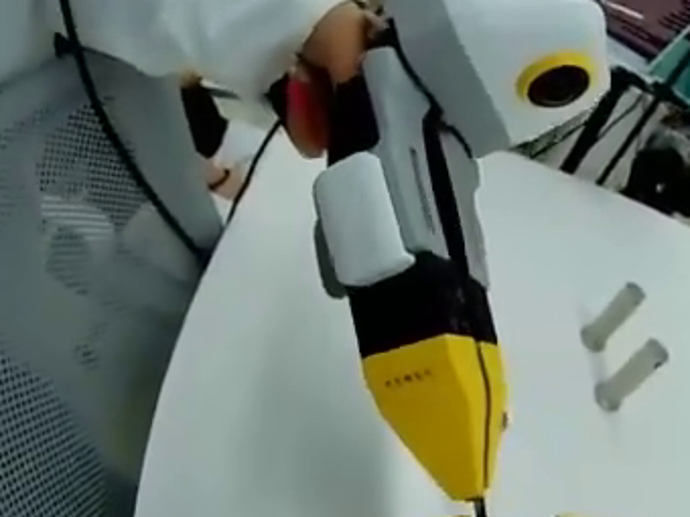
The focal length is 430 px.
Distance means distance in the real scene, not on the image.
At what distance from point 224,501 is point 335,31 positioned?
211mm

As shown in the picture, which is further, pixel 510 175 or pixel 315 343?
pixel 510 175

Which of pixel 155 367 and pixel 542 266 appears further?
pixel 542 266

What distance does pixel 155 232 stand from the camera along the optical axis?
27.7 cm

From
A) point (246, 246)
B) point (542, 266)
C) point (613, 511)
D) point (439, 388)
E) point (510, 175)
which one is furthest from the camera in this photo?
point (510, 175)

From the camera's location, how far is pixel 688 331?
0.348 meters

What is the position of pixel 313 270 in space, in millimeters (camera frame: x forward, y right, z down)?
(315, -23, 8)

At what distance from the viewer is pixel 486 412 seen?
10.4 cm

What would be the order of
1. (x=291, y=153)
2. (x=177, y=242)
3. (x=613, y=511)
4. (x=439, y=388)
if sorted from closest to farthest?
(x=439, y=388) → (x=613, y=511) → (x=177, y=242) → (x=291, y=153)

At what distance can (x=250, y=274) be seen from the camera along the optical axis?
0.302 metres

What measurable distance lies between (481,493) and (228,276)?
0.780ft

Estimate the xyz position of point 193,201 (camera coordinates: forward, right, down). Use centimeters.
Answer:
(30.4, -11.3, -4.4)

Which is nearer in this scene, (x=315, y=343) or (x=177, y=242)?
(x=315, y=343)

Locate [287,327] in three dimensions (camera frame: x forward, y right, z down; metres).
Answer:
(0.274, -0.038, 0.042)

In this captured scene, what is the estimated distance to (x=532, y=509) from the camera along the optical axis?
7.80 inches

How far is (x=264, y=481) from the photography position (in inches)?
7.81

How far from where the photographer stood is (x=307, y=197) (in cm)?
38.0

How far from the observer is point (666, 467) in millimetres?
222

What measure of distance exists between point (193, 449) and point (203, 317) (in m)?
0.087

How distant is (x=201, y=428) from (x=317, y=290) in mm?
125

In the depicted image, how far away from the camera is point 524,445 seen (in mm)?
231

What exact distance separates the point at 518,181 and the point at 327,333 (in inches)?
13.24

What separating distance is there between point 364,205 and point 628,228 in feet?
1.706
